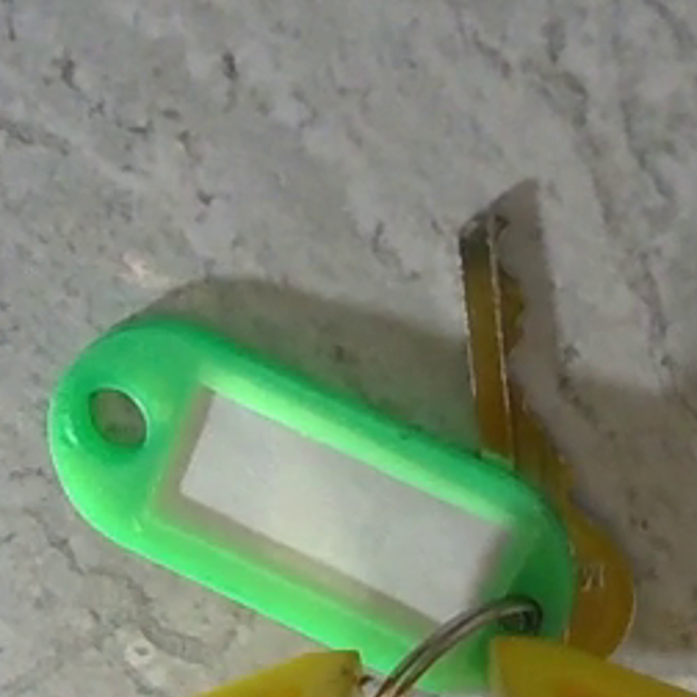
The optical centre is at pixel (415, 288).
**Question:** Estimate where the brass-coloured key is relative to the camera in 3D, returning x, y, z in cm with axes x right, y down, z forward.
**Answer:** (0.8, 1.2, 9.2)

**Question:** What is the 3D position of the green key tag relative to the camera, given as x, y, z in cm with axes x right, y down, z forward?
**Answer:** (-1.0, 1.8, 9.3)

